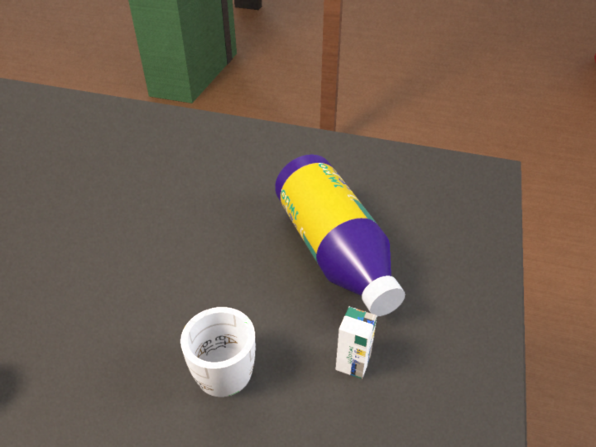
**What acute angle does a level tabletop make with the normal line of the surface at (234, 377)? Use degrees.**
4 degrees.

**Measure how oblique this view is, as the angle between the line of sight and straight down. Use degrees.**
48 degrees.

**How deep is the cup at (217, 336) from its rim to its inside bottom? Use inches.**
1.5 inches.

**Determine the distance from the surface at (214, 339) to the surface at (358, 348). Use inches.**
4.2 inches.

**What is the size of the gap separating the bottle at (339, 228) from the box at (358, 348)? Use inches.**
0.8 inches.

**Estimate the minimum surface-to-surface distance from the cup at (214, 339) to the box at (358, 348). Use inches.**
2.3 inches.

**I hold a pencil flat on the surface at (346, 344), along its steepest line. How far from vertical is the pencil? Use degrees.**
0 degrees.

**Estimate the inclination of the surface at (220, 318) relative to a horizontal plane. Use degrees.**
89 degrees.

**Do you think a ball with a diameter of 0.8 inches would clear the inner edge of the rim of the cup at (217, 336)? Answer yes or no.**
Yes.

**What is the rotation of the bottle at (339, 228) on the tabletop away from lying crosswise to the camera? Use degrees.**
68 degrees.

